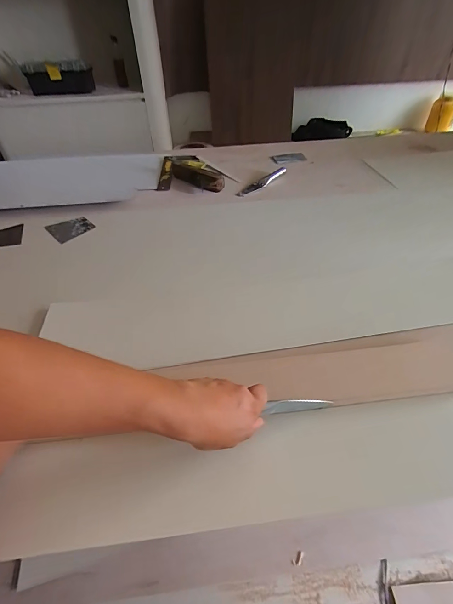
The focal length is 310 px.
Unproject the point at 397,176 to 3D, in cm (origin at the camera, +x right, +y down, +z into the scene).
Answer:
(53.0, -38.8, 95.9)

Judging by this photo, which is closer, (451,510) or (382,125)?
(451,510)

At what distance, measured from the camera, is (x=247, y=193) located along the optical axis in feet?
2.990

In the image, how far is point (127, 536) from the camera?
333 mm

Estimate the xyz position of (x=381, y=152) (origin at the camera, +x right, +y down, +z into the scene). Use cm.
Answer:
(55.5, -53.7, 111.2)

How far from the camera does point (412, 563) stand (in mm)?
886

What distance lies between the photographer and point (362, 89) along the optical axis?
2.034 meters

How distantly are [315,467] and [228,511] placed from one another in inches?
5.22

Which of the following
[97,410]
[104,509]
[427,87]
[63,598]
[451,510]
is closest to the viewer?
[97,410]

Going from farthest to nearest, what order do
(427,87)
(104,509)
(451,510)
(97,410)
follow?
(427,87), (451,510), (104,509), (97,410)

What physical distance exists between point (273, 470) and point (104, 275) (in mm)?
673

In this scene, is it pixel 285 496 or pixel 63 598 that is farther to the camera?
pixel 63 598

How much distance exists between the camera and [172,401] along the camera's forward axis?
0.294 metres

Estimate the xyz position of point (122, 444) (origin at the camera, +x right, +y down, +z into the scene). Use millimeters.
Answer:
(-136, 186, 403)

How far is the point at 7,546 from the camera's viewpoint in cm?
32.4

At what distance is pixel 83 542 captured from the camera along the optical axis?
32.9 centimetres

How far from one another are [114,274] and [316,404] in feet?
2.148

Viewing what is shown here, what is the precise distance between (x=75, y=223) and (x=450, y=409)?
2.911 feet

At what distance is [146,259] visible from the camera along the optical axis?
86.1 centimetres

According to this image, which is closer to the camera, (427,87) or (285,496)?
(285,496)

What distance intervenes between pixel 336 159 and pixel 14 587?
5.407ft

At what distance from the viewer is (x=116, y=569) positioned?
2.939ft

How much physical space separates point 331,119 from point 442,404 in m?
2.220
